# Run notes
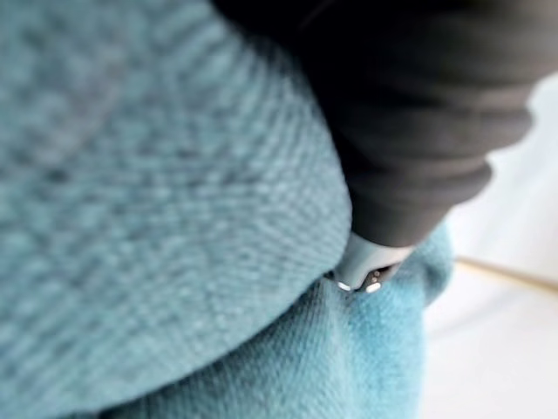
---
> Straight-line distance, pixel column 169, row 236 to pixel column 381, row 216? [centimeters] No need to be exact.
approx 5 cm
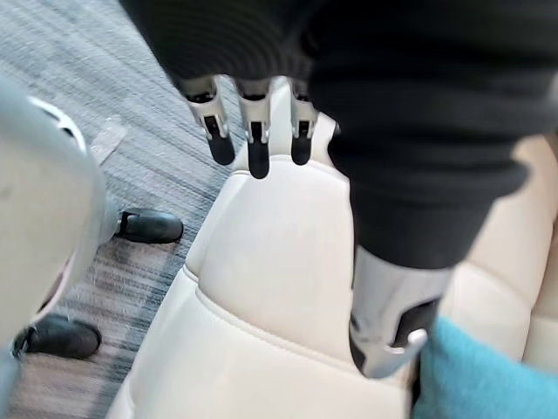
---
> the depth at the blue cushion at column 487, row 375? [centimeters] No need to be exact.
I'd say 27 cm.
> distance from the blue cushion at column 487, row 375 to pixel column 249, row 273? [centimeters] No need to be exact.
roughly 26 cm
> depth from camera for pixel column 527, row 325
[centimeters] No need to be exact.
Approximately 45 cm.
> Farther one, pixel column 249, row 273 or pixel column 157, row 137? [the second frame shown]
I think pixel column 157, row 137.
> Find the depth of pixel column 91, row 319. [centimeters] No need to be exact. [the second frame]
52 cm from the camera.
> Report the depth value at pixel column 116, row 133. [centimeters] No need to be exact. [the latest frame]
About 55 cm from the camera.
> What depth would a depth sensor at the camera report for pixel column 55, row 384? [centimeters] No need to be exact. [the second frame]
Roughly 49 cm.
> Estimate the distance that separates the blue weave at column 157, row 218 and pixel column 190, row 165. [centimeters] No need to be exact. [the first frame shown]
About 1 cm apart.
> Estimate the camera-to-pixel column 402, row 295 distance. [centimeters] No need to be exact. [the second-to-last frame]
10 cm from the camera.
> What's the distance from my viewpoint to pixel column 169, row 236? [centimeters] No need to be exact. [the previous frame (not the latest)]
It's 4 cm away.
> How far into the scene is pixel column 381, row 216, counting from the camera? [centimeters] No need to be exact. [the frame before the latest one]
Close to 7 cm.
